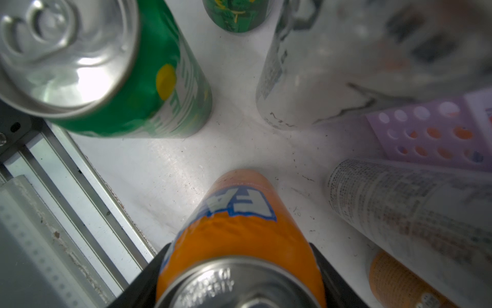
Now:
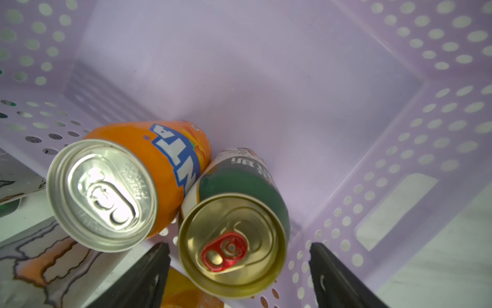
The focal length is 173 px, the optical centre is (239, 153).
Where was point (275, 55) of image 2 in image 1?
out of view
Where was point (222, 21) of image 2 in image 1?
out of view
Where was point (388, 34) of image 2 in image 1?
out of view
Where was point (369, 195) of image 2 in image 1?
out of view
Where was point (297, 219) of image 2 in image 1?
out of view
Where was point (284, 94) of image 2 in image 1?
out of view
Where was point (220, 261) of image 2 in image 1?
out of view
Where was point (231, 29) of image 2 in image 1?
out of view
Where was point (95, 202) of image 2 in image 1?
out of view
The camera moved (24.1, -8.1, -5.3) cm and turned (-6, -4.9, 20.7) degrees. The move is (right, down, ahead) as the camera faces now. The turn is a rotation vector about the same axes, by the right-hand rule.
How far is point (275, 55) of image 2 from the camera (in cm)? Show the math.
In image 1: out of view, so can't triangulate
Depth ≈ 17.3 cm
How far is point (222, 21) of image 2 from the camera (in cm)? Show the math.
In image 1: out of view, so can't triangulate
Depth ≈ 17.0 cm
